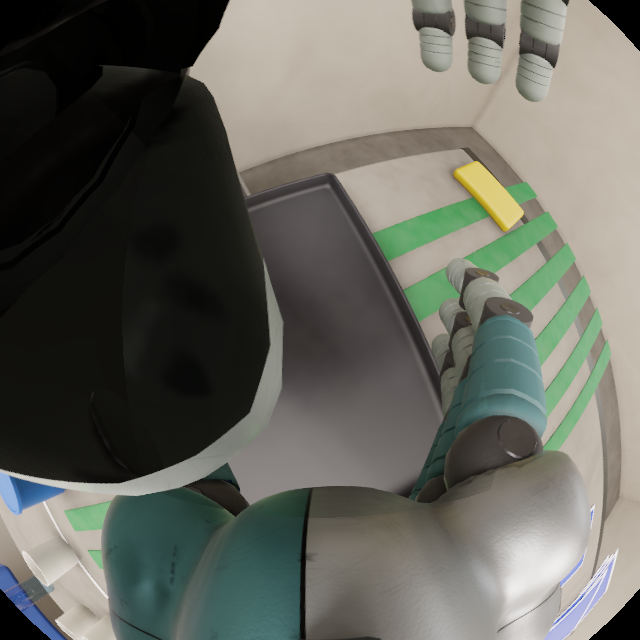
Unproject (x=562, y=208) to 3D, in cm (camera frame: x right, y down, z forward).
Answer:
(198.9, -91.5, 122.6)

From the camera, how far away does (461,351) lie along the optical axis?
0.14 m

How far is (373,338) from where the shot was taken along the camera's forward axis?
0.28 m

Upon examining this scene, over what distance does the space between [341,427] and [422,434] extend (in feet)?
0.32

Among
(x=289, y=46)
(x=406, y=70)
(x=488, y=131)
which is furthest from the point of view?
(x=488, y=131)

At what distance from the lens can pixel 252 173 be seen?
4.129 feet

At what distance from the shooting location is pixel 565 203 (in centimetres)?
117.5

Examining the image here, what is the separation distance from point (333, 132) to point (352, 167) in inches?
11.23

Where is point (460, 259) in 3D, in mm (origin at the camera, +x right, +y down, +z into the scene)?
(111, -48, 174)

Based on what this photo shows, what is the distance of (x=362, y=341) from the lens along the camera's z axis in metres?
0.28

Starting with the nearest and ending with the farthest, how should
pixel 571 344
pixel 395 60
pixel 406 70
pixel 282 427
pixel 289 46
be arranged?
pixel 282 427, pixel 571 344, pixel 289 46, pixel 395 60, pixel 406 70

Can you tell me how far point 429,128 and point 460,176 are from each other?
6.098 feet

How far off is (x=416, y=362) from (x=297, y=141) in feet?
4.88

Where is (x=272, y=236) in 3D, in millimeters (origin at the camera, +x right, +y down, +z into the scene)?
(-60, -105, 300)

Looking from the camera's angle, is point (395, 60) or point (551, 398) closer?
point (551, 398)

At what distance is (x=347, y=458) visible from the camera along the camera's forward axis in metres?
0.25

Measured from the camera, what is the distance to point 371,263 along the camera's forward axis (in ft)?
0.98

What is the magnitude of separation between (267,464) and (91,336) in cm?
26.5

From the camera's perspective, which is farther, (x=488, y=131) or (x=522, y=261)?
(x=488, y=131)

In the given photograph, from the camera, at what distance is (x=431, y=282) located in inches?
11.84

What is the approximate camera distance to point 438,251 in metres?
0.32

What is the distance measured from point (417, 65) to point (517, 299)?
161.4 centimetres

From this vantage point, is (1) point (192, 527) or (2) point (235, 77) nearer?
(1) point (192, 527)
